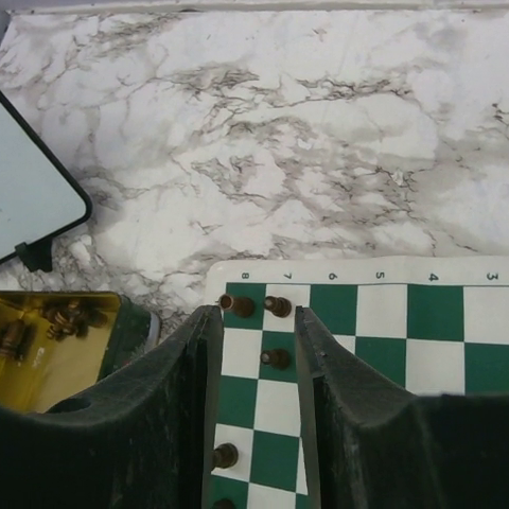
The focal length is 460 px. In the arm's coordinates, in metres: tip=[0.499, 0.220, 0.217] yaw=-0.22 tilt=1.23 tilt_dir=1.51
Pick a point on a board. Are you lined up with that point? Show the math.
Board: at (437, 317)
Where the gripper would land if lowered straight down: (381, 366)
Offset right in the picture ≈ 0.040 m
Offset up in the picture ≈ 0.031 m
Picture right, in the arm's axes = (cos(yaw), sin(yaw)) = (cos(-0.22), sin(-0.22)) = (0.976, -0.218)
Picture up, in the arm's axes = (-sin(yaw), cos(yaw)) = (0.218, 0.976)
Move = offset right × picture right + offset up × picture up = 0.040 × (0.976, -0.218) + 0.031 × (0.218, 0.976) = (0.046, 0.022) m
Target = tip + move = (0.499, 0.220) + (0.046, 0.022) = (0.545, 0.242) m
Distance to move = √(0.046² + 0.022²) = 0.051 m
Lined up (within 0.02 m)? 0.051 ≥ 0.02, so no
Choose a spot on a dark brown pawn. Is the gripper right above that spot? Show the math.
Dark brown pawn: at (238, 304)
Where the gripper would land if lowered straight down: (381, 366)
Offset right in the picture ≈ -0.104 m
Offset up in the picture ≈ 0.051 m
Picture right, in the arm's axes = (cos(yaw), sin(yaw)) = (cos(-0.22), sin(-0.22)) = (0.976, -0.218)
Picture up, in the arm's axes = (-sin(yaw), cos(yaw)) = (0.218, 0.976)
Move = offset right × picture right + offset up × picture up = -0.104 × (0.976, -0.218) + 0.051 × (0.218, 0.976) = (-0.090, 0.072) m
Target = tip + move = (0.499, 0.220) + (-0.090, 0.072) = (0.409, 0.292) m
Distance to move = √((-0.090)² + 0.072²) = 0.115 m
Lined up (within 0.02 m)? 0.115 ≥ 0.02, so no
